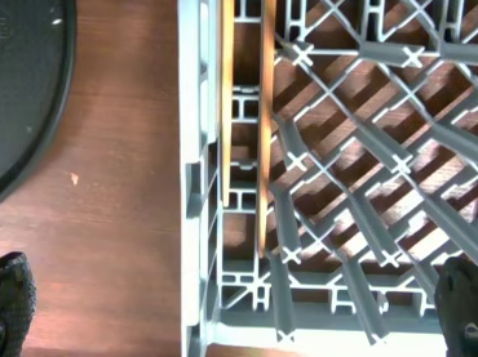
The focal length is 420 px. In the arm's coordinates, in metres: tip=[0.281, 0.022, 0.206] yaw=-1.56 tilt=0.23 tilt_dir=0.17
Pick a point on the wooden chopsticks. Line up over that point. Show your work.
Wooden chopsticks: pixel (268, 125)
Going straight down, the gripper lands at: (241, 117)
Offset right in the image ≈ 0.019 m
Offset up in the image ≈ -0.006 m
Image right, in the arm's axes = (cos(yaw), sin(yaw)) = (cos(-1.56), sin(-1.56)) = (0.011, -1.000)
Image up, in the arm's axes = (-sin(yaw), cos(yaw)) = (1.000, 0.011)
Move = offset right × image right + offset up × image up = 0.019 × (0.011, -1.000) + (-0.006) × (1.000, 0.011) = (-0.006, -0.019) m
Goal = tip + move = (0.281, 0.022) + (-0.006, -0.019) = (0.275, 0.003) m
Distance to move = √((-0.006)² + (-0.019)²) = 0.01992 m
Lined up already (within 0.02 m)? 0.01992 < 0.02, so yes
